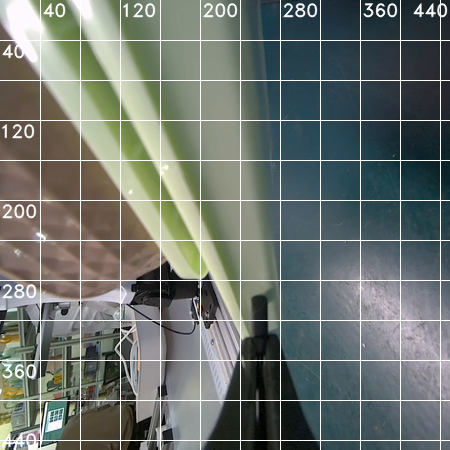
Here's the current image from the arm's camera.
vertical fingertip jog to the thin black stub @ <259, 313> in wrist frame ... Up by 1.5 centimetres.
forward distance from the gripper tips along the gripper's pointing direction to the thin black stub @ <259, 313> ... 0.5 centimetres.
